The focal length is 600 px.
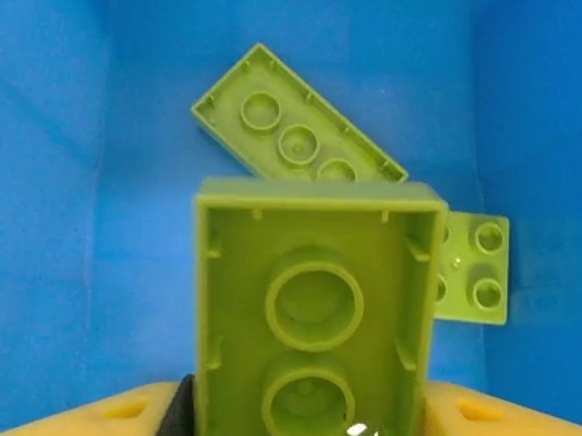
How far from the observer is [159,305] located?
187mm

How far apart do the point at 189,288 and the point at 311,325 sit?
10.7cm

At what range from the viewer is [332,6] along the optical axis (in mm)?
206

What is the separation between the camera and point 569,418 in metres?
0.14

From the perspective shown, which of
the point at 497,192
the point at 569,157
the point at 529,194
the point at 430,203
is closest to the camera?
the point at 430,203

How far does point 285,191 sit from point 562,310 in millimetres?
98

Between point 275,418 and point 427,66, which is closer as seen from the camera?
point 275,418

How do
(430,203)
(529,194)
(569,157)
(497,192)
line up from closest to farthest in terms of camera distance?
(430,203), (569,157), (529,194), (497,192)

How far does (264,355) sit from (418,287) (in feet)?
0.08

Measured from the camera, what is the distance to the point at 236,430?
91 mm

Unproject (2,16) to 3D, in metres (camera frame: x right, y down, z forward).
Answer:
(-0.060, -0.042, 0.121)

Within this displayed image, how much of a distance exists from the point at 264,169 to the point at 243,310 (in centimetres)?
10.6

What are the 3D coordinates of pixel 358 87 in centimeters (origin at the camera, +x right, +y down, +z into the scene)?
(2.3, -4.4, 20.2)

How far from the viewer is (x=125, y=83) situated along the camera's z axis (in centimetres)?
19.7

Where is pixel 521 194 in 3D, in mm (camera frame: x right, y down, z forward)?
(66, -7, 170)

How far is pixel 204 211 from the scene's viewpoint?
0.08 meters

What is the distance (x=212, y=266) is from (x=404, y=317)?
0.095 ft

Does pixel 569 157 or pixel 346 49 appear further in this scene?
pixel 346 49

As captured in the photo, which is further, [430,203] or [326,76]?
[326,76]

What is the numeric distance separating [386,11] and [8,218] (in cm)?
14.2

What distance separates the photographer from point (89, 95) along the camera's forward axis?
0.18 metres

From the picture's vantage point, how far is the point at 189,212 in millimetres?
193

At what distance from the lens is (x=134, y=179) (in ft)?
0.63
